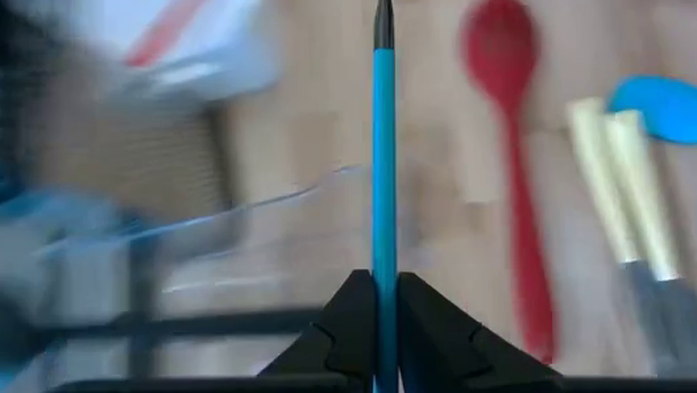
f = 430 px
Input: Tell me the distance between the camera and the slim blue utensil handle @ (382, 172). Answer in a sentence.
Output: The camera sees the slim blue utensil handle @ (382, 172) at a depth of 109 millimetres.
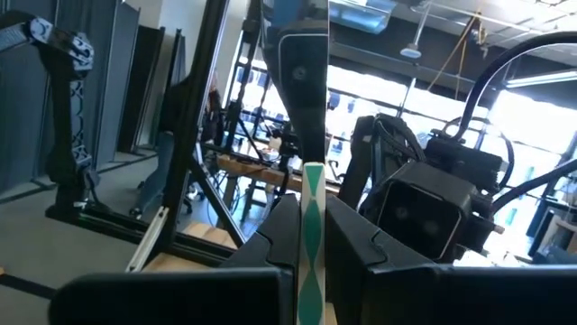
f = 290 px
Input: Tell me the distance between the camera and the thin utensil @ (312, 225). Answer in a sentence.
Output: The camera sees the thin utensil @ (312, 225) at a depth of 95 millimetres.
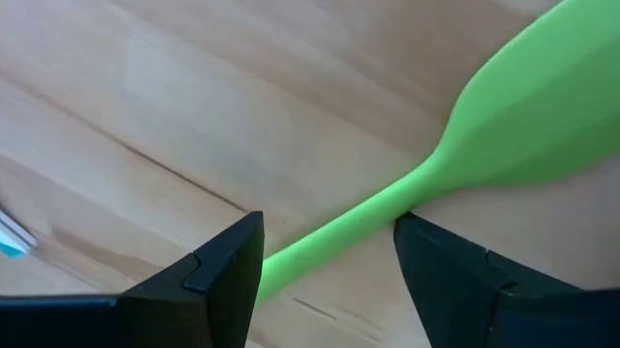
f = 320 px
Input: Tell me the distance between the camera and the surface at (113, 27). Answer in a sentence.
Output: The camera sees the surface at (113, 27) at a depth of 95 millimetres.
